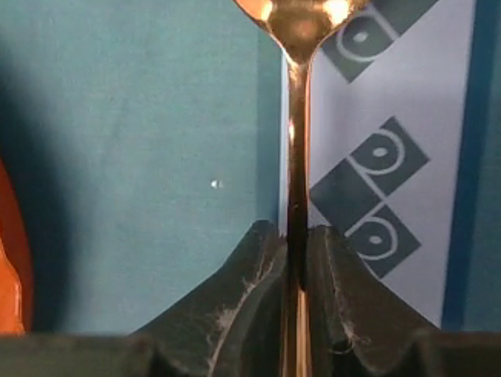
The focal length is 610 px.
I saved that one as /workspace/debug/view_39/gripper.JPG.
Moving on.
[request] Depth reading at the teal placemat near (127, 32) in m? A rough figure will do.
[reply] around 0.15 m
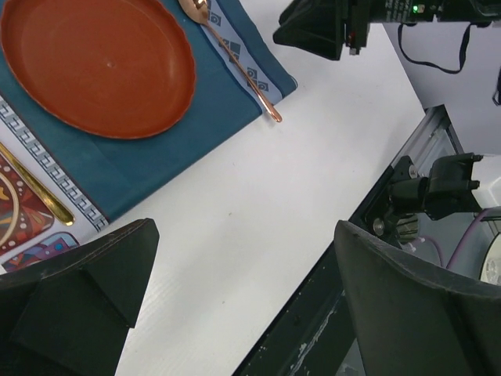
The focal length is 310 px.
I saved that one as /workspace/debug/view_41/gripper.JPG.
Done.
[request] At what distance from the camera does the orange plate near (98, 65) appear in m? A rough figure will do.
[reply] around 0.31 m
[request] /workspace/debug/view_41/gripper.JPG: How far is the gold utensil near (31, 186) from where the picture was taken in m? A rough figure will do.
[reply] around 0.27 m
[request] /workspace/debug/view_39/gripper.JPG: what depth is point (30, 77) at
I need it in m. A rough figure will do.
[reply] around 0.16 m
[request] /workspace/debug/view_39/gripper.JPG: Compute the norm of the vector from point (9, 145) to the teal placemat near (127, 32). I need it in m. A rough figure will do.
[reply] around 0.05 m
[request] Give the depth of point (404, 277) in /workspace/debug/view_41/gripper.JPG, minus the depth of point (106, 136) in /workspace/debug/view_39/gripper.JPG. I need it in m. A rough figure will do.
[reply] -0.08 m
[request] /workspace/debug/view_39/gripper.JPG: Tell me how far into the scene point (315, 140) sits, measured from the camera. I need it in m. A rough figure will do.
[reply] around 0.15 m
